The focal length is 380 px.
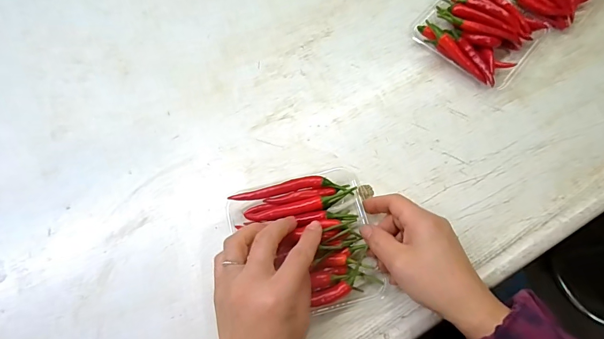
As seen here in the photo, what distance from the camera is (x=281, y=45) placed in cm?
44.7

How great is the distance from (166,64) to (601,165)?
1.627 ft

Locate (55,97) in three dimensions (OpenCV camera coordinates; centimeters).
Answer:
(-27.4, -8.1, 42.1)

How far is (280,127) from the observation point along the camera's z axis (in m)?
0.411

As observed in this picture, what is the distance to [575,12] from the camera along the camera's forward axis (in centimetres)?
46.1

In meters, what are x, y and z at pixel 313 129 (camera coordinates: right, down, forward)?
(0.013, -0.044, 0.410)

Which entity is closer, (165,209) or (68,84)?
(165,209)

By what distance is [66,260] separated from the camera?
1.194 ft

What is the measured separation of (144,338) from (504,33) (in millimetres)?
488

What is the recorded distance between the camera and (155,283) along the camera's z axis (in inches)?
14.00

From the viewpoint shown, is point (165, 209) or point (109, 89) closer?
point (165, 209)

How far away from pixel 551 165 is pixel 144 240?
431mm

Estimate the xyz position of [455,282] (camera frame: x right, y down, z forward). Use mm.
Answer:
(113, 83, 275)

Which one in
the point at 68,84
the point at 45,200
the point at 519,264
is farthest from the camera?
the point at 68,84

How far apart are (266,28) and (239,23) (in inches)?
1.34

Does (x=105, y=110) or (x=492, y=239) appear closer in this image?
(x=492, y=239)

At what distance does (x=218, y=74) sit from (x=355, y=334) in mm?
311

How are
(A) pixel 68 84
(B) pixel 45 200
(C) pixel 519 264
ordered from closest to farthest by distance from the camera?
(C) pixel 519 264
(B) pixel 45 200
(A) pixel 68 84

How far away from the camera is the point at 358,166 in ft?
1.304

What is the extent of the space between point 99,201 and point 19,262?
89mm

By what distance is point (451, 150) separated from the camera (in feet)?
1.320

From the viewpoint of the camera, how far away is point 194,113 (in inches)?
16.44

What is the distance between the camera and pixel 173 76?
0.431m
